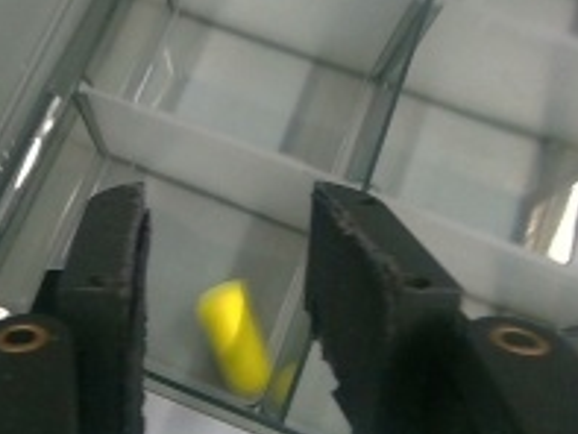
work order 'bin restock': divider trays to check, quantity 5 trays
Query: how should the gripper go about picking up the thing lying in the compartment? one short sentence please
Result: close the fingers gently across its narrow sides, keeping clear of the divider walls.
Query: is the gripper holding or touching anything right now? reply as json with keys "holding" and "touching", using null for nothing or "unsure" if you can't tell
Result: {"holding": null, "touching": "unsure"}
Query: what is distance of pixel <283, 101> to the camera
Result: 7.1 inches
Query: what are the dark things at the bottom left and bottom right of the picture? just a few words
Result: the gripper's black fingers
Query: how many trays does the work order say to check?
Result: 5 trays
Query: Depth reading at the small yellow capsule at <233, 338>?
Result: 5.8 inches
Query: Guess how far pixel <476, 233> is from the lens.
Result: 5.4 inches
